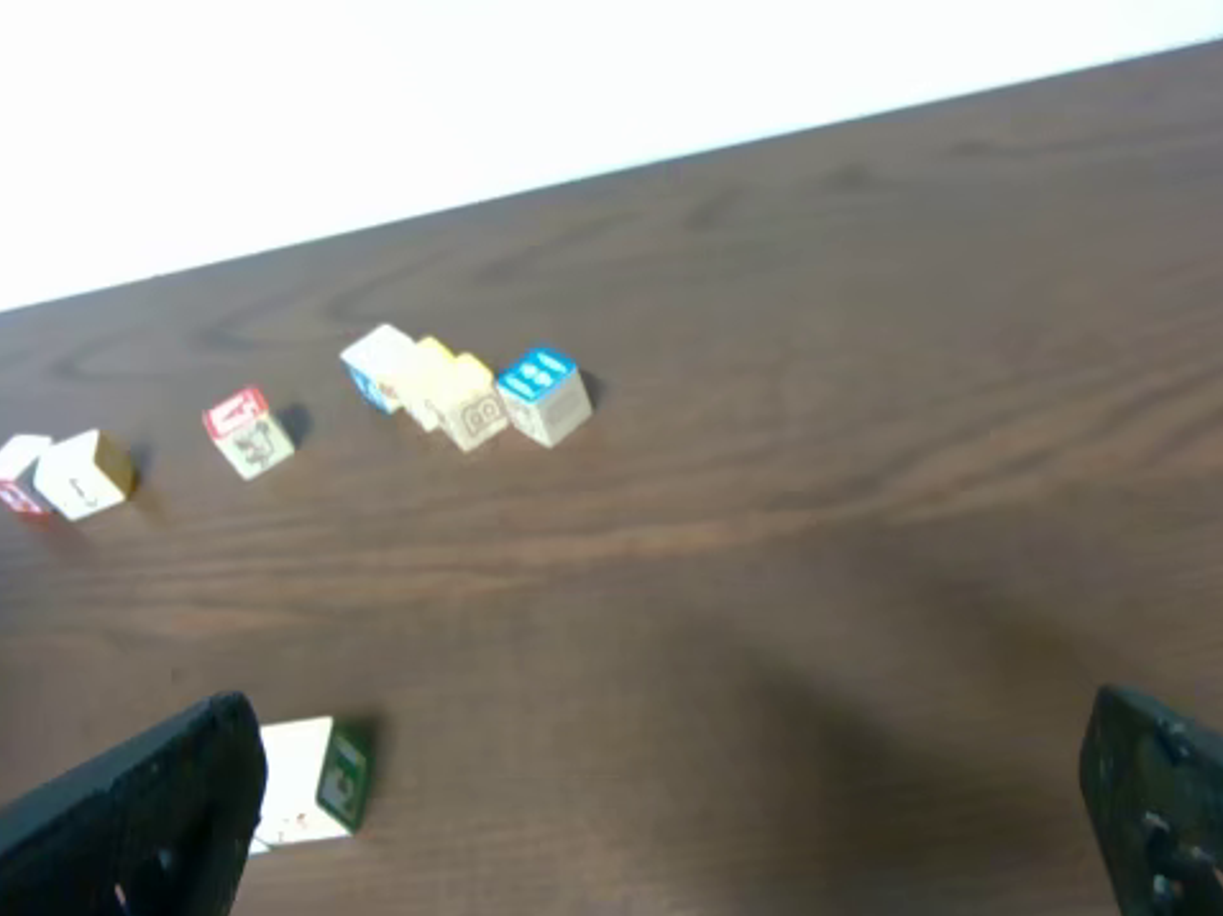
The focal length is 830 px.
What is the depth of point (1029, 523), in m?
0.31
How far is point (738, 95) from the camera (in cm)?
53.9
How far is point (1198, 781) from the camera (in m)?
0.07
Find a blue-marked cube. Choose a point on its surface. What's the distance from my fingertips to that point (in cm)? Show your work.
Where the fingertips would meet: at (653, 761), depth ≈ 9.5 cm
Blue-marked cube: at (541, 385), depth ≈ 37.9 cm
Ahead = object depth − fingertip depth = 37.9 − 9.5 = 28.4 cm
Right of the fingertips ≈ -5.2 cm
Down from the fingertips ≈ -6.8 cm
Total distance = √(ahead² + right² + down²) = √(28.4² + (-5.2)² + (-6.8)²) = 29.7 cm
